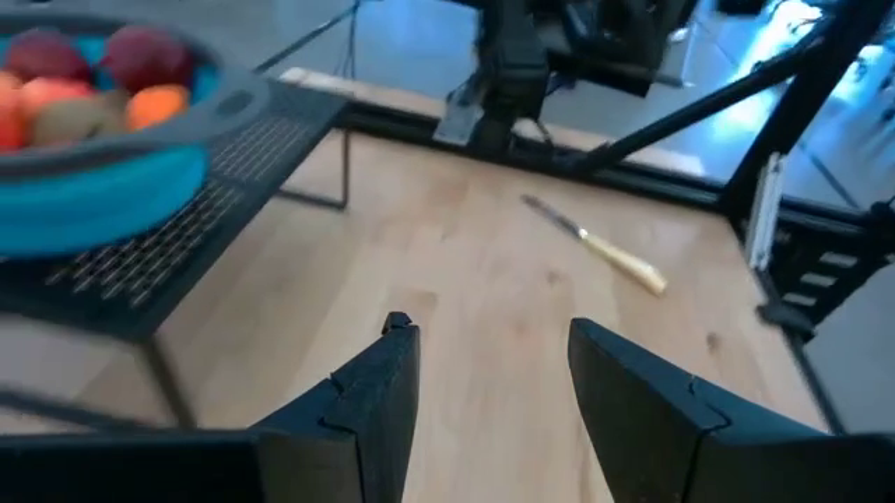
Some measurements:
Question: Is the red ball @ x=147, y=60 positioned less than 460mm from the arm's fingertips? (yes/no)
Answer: yes

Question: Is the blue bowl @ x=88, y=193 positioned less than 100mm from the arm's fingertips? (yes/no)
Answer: no

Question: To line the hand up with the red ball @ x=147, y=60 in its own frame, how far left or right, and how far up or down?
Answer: left: 195mm and up: 74mm

